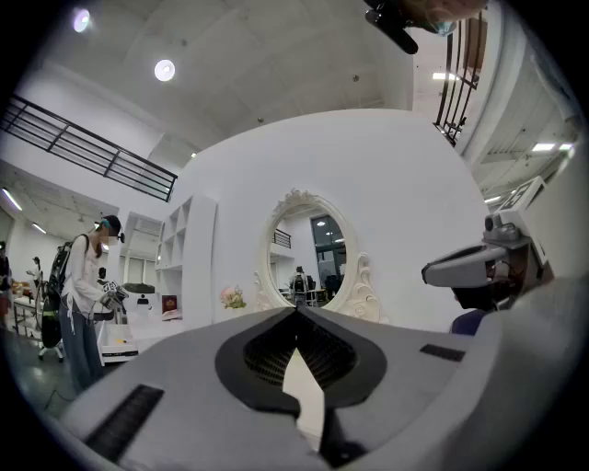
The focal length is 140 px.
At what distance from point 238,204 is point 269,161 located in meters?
0.443

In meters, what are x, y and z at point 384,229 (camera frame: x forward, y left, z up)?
(0.566, -0.404, 0.029)

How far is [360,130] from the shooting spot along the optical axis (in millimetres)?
756

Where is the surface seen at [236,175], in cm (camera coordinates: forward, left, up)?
(124.2, 57.0, 59.9)

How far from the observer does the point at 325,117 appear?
3.068 feet

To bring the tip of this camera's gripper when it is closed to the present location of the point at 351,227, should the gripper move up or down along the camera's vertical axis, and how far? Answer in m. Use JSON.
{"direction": "up", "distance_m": 0.093}

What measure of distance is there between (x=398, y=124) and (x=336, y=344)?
46.72 inches

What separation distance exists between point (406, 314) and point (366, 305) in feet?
0.572

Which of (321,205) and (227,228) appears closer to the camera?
(321,205)

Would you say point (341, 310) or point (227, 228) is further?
point (227, 228)

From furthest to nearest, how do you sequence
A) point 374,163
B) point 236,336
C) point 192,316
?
point 192,316
point 374,163
point 236,336

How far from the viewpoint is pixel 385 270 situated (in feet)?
1.709

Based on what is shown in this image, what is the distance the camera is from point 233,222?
1070 millimetres

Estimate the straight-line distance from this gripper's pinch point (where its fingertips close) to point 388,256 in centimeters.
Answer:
57.8

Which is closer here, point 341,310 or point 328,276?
point 341,310

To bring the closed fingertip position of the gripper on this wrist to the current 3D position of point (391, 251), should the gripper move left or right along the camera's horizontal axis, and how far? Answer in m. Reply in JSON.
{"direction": "right", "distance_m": 0.410}

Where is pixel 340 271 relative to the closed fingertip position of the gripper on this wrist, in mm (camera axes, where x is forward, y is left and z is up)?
(532, -210, -121)

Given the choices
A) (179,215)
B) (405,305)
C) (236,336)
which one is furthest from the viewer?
(179,215)

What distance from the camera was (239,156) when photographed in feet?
4.399

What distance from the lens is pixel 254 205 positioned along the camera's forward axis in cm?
99.5

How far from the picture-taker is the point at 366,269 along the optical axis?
21.50 inches

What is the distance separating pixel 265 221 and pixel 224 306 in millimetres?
584

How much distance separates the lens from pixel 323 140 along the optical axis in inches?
34.05

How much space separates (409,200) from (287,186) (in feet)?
2.338

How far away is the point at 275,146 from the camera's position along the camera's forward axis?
109.1cm

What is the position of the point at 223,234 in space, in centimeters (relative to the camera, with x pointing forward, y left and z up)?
(110.3, 61.1, 1.6)

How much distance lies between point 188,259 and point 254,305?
25.32 inches
